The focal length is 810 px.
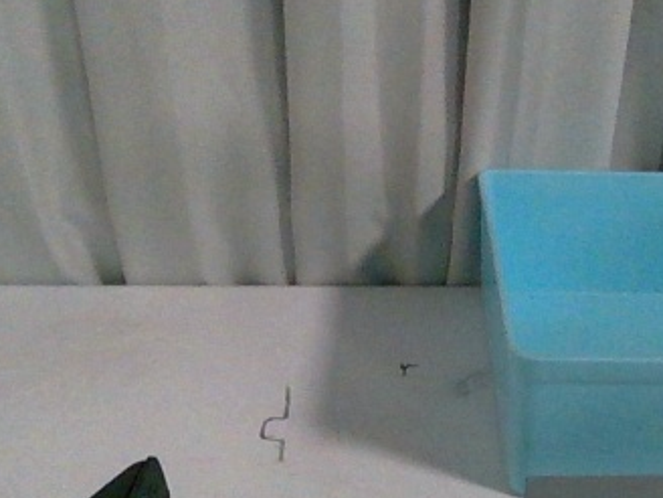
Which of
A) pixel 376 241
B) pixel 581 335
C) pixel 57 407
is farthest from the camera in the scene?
pixel 376 241

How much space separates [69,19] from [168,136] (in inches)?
3.81

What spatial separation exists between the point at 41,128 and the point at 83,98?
37 mm

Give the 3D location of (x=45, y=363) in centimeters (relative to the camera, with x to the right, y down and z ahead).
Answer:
(-19.6, 7.9, 57.0)

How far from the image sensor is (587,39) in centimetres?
52.6

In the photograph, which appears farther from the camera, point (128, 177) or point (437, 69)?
point (128, 177)

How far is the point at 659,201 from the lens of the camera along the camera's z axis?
58.1 cm

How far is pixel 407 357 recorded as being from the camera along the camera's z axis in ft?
1.835

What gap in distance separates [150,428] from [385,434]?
0.478 feet

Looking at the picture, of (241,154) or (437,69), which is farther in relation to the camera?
(241,154)

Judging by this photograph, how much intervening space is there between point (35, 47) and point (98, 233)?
14.8 cm

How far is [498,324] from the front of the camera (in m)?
0.451

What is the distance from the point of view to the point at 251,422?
1.665 feet

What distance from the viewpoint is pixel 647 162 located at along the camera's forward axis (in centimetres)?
59.4

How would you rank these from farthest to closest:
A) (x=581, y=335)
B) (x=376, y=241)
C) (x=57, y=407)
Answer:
(x=376, y=241) > (x=581, y=335) > (x=57, y=407)

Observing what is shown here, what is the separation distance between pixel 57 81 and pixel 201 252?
15.8cm

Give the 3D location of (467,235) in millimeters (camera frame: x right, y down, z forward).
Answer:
(104, -10, 611)

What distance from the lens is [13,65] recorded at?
1.832 feet

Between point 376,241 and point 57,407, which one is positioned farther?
point 376,241

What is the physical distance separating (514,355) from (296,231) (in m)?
0.272

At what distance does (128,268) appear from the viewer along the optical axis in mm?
651

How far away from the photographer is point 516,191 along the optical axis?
58.4 centimetres

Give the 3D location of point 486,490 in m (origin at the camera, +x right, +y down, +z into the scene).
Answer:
(0.088, 0.137, 0.444)
